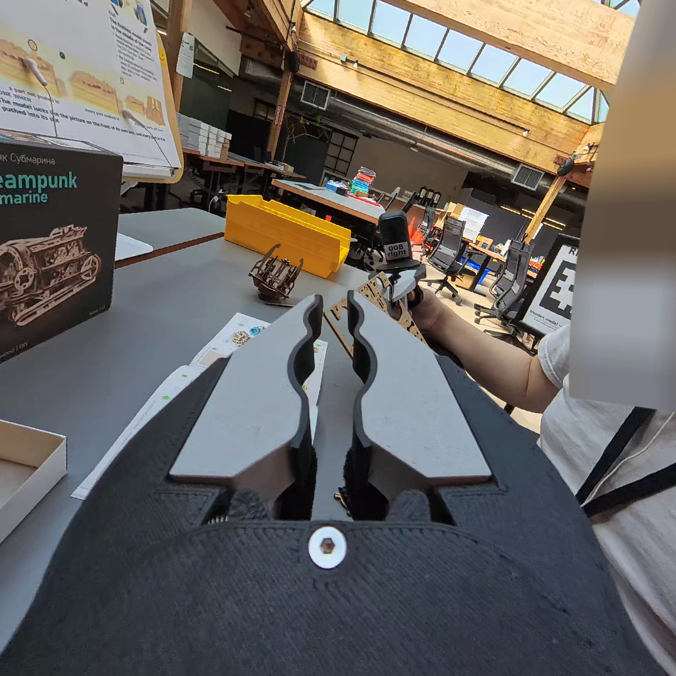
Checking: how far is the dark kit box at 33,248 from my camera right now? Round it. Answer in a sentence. By my estimate, the dark kit box at 33,248 is 0.25 meters from the camera.
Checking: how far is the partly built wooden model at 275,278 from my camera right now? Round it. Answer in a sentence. By my estimate, the partly built wooden model at 275,278 is 0.52 meters from the camera.
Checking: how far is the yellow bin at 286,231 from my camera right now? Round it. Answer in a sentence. By my estimate, the yellow bin at 286,231 is 0.73 meters from the camera.
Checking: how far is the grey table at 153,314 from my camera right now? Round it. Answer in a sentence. By my estimate, the grey table at 153,314 is 0.40 meters from the camera.
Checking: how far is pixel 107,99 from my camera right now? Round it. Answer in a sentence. By my estimate, pixel 107,99 is 0.39 meters from the camera.
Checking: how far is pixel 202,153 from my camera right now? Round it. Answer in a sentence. By my estimate, pixel 202,153 is 3.01 meters from the camera.
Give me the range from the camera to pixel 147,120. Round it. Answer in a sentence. In this image, the depth of pixel 147,120 is roughly 0.46 meters.
